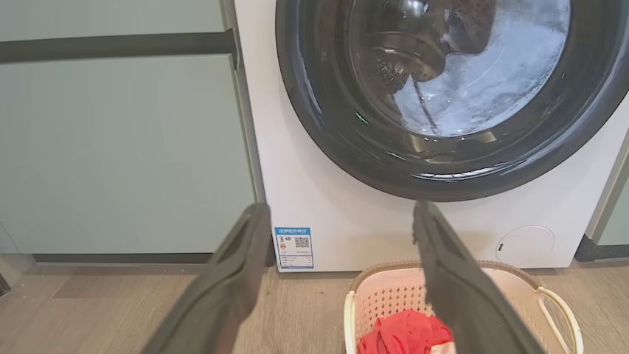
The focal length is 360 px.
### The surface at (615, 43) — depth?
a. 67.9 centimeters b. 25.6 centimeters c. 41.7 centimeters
c.

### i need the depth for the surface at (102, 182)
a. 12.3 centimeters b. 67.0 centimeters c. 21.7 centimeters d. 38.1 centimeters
b.

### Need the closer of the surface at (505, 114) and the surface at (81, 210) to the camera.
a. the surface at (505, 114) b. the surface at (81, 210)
a.

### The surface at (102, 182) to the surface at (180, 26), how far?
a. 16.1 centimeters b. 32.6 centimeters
b.

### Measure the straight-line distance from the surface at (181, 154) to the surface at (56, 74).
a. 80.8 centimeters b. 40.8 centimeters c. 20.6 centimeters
c.

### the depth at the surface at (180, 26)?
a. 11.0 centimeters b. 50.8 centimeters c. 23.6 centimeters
b.

